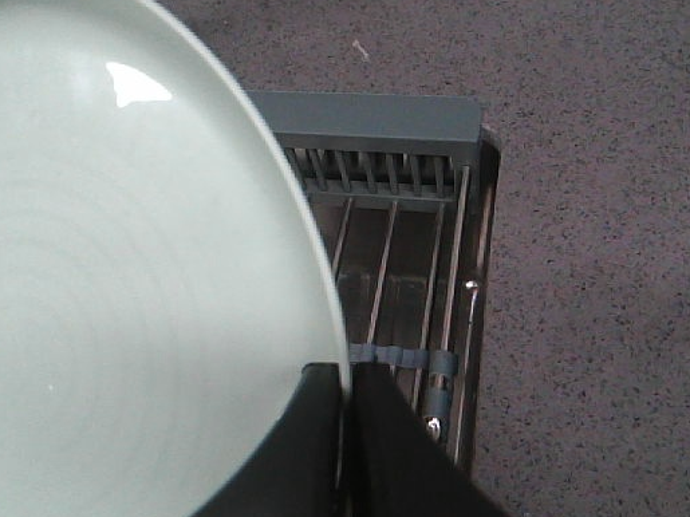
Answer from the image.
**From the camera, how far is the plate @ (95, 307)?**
~15.6 cm

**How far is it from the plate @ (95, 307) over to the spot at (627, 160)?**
~33.0 cm

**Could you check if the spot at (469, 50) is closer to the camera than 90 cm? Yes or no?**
Yes

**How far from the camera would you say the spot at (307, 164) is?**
~47.8 cm

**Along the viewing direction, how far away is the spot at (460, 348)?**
~35.8 cm

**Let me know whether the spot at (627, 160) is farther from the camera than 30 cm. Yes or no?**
Yes

